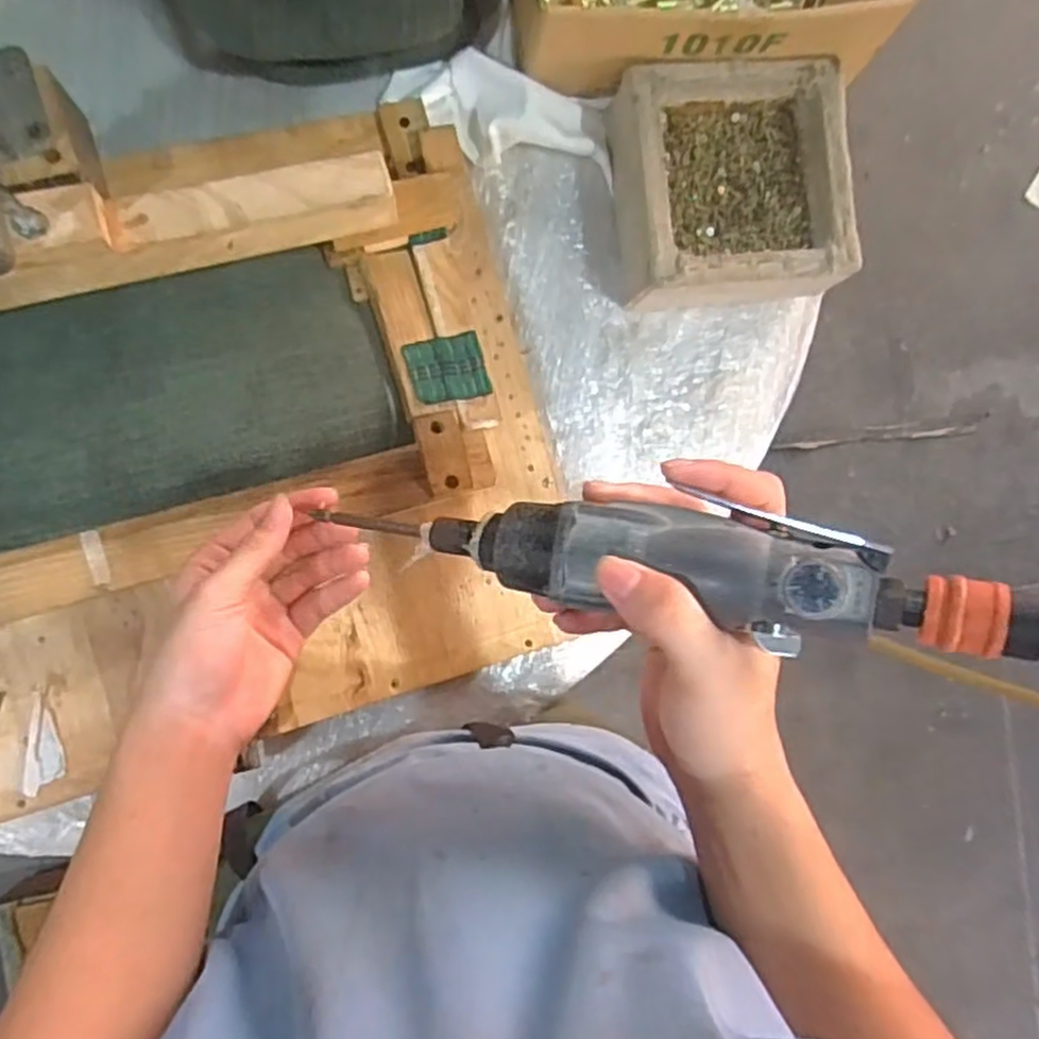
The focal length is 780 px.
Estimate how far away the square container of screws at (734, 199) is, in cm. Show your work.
Edge pixels: (613, 186), (854, 188)
Actual size ≈ 19.2 cm
Size in the image = √((854 − 613)² + (188 − 186)²) = 241 px
Depth = focal length × actual size ÷ size in the image = 780 × 19.2 ÷ 241 = 62.1 cm
